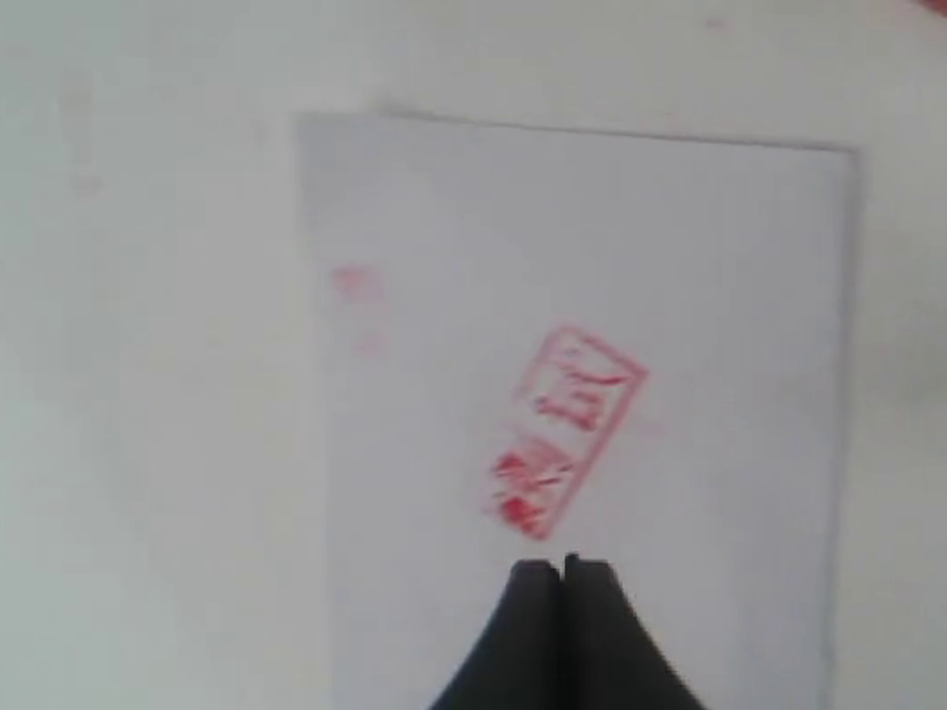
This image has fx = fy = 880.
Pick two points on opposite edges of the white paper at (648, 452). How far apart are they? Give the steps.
Real span ≈ 10.3 cm
Endpoints: (331, 446), (839, 456)
Apparent span = √((839 - 331)² + (456 - 446)²) = 508 px
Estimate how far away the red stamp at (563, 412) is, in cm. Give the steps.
Real span ≈ 3.8 cm
Endpoints: (502, 518), (603, 345)
Apparent span = √((603 - 502)² + (518 - 345)²) = 200 px
Depth = focal length × real span / apparent span = 880 × 3.8 / 200 = 16.7 cm
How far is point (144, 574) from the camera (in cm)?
15.3
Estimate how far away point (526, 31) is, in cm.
15.6
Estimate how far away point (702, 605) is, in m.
0.182
